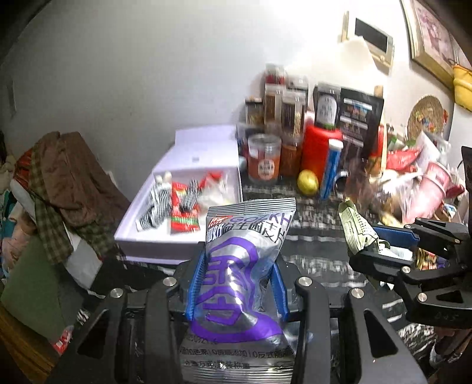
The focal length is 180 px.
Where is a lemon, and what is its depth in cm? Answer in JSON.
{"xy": [307, 182], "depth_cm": 39.8}
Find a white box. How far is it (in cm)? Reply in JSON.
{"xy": [189, 162], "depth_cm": 44.8}
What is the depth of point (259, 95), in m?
0.530
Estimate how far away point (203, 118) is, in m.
0.597
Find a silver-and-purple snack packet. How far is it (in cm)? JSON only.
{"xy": [236, 339], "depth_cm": 5.7}
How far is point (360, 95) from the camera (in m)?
0.329
